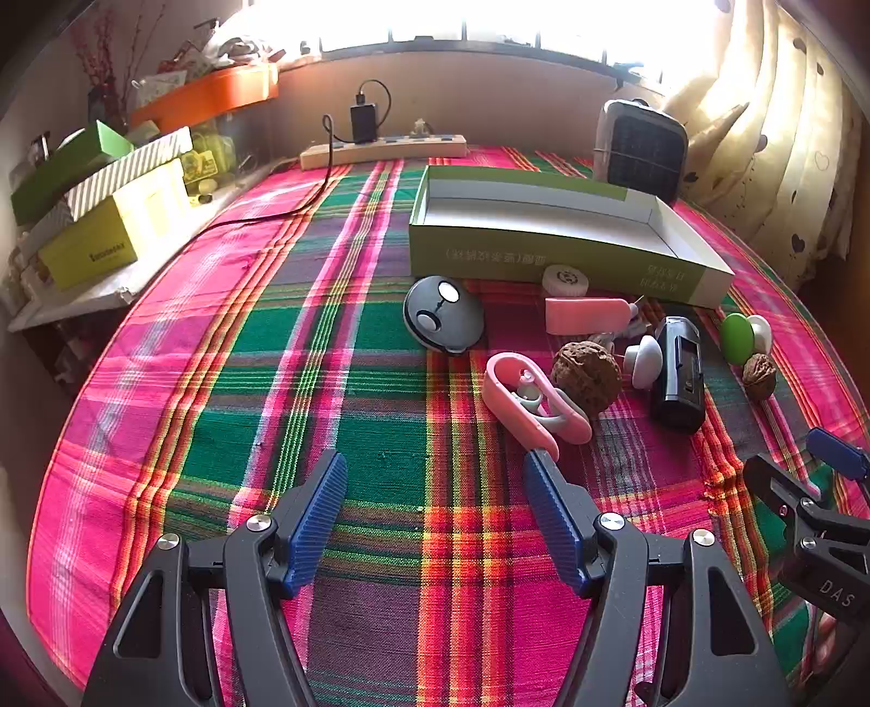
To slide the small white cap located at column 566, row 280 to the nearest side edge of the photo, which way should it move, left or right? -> Right.
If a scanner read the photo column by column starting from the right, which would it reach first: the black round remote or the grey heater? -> The grey heater.
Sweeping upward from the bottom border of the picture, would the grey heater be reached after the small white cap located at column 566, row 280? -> Yes.
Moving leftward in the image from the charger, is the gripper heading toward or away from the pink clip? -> Away from.
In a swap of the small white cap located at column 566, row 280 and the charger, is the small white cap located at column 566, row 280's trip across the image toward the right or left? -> Left.
